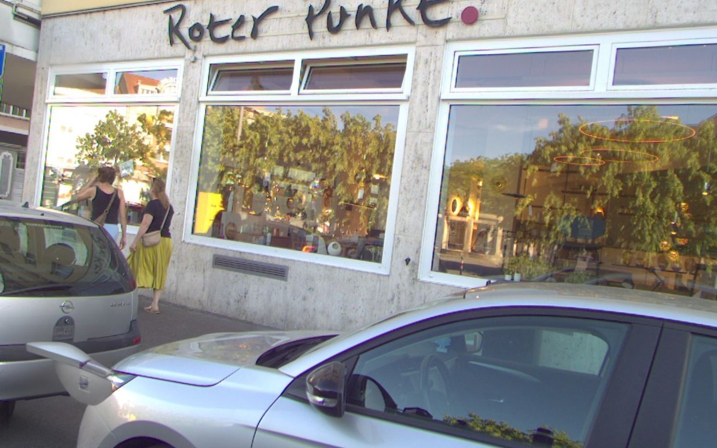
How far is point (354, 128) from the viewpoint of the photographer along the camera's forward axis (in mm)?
12356

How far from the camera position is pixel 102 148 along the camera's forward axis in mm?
10894

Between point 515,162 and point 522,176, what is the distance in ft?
1.22

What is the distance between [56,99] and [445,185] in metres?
7.08

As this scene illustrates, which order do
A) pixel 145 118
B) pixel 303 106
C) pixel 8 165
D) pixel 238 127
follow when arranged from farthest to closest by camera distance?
pixel 8 165, pixel 238 127, pixel 145 118, pixel 303 106

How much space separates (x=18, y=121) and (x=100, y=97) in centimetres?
1940

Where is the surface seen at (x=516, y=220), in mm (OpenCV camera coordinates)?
(3114, -65, 11595)

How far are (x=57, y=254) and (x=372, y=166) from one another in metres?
9.94

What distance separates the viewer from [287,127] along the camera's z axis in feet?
52.7

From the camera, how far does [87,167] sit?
1062cm

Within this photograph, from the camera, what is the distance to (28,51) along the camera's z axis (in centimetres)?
984

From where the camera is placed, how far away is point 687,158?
12.6 metres

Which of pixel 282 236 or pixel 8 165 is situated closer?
pixel 282 236

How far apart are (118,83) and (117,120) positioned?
7.54 feet

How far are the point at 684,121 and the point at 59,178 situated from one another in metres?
9.62

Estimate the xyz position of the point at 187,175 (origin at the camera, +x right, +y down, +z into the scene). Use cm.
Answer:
(-248, -67, 812)

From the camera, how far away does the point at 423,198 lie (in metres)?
6.50

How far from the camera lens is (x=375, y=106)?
686 cm

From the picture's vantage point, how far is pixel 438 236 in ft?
21.6

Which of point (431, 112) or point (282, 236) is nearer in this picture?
point (431, 112)

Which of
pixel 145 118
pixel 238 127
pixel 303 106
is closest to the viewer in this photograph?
pixel 303 106

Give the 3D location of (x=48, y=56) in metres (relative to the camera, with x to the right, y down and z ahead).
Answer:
(-5.44, -2.84, 9.73)

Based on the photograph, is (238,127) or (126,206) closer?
(126,206)
